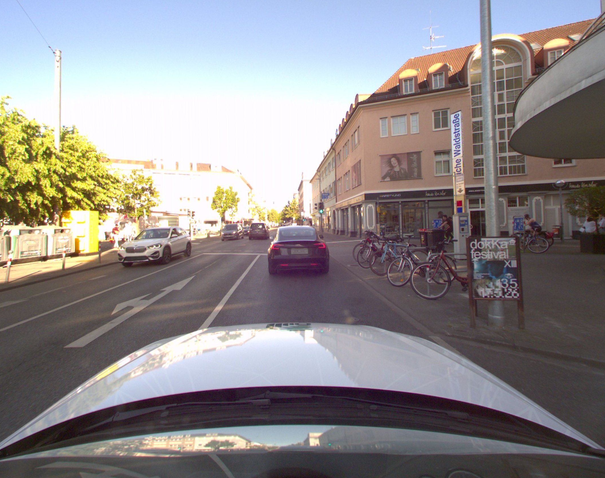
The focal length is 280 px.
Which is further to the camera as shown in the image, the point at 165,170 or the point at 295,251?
the point at 165,170

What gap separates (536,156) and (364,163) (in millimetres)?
13451

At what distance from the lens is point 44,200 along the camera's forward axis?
39.2 feet

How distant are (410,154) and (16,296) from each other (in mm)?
23084

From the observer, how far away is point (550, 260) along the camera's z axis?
9.78 meters

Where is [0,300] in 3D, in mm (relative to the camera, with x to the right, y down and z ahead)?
(-7078, 1410, 6100)

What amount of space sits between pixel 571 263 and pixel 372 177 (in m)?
15.1

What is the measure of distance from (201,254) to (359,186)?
1548 centimetres

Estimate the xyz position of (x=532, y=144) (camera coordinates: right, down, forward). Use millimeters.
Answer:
(6892, -2839, 8603)

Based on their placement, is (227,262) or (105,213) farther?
(105,213)

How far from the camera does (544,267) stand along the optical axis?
27.4 feet

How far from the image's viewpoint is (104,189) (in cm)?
1573

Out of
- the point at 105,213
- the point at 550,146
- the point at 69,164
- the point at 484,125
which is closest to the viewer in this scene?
the point at 484,125

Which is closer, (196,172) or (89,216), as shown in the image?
(89,216)

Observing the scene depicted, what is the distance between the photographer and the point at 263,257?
12500mm

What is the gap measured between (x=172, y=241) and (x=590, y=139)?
1464 centimetres

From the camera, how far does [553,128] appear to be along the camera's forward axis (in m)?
7.08

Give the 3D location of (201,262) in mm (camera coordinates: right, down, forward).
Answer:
(-4253, 950, 11332)

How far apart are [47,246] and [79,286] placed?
23.7 ft

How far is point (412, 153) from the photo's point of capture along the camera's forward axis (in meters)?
21.7

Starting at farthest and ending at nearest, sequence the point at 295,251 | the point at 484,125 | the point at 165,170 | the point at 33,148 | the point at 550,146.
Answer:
the point at 165,170 → the point at 33,148 → the point at 550,146 → the point at 295,251 → the point at 484,125

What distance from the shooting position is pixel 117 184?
17048mm

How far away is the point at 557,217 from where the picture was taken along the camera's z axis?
1966 centimetres
